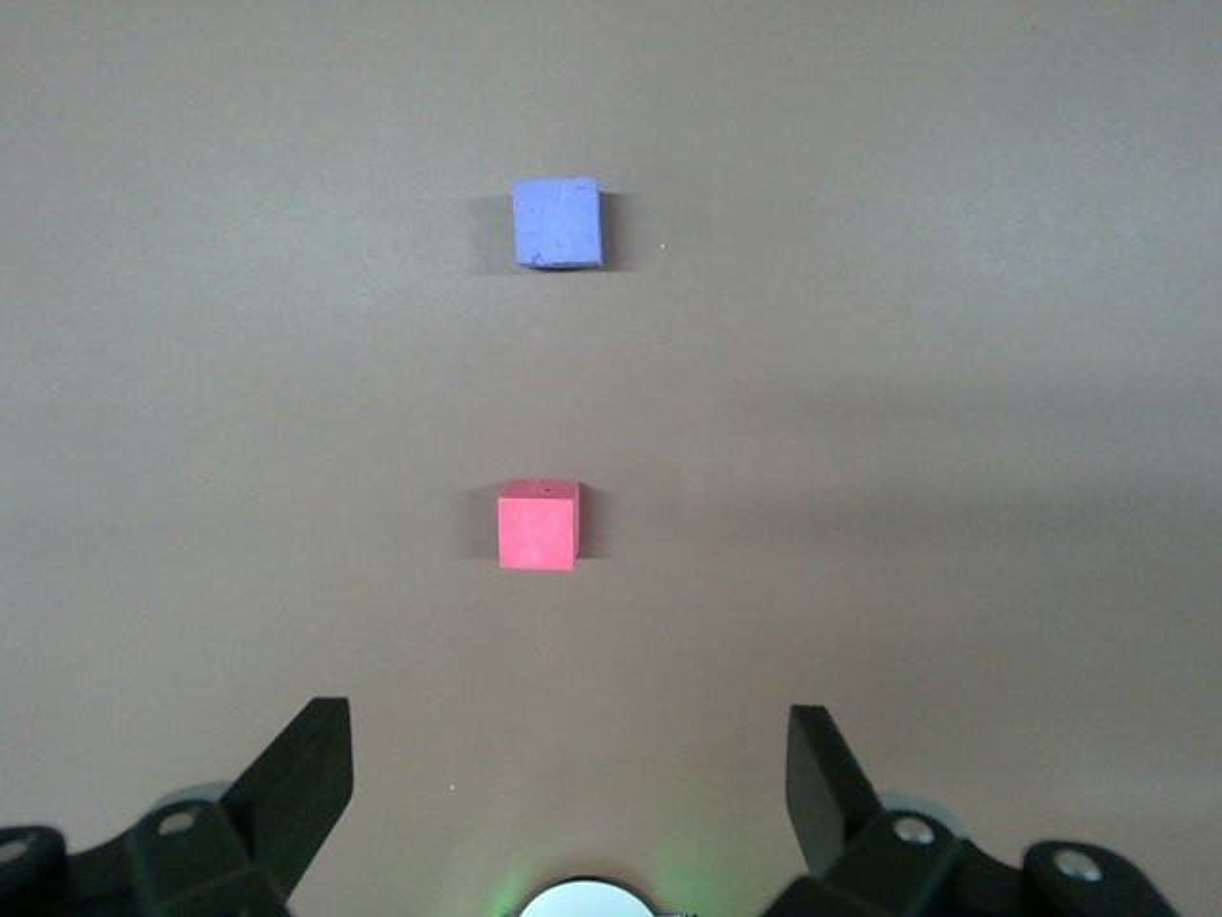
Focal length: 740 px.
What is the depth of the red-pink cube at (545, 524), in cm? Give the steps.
True size ≈ 6.3 cm
Endpoints: (499, 524), (577, 524)
Size in pixels = 577 - 499 = 78 px
Depth = focal length × true size / size in pixels = 740 × 6.3 / 78 = 59.8 cm
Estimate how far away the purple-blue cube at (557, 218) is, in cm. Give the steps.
True size ≈ 6.3 cm
Endpoints: (555, 178), (560, 268)
Size in pixels = √((560 - 555)² + (268 - 178)²) = 90 px
Depth = focal length × true size / size in pixels = 740 × 6.3 / 90 = 51.8 cm
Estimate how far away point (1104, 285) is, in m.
0.596
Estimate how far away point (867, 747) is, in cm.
68.5
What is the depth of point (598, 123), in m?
0.578
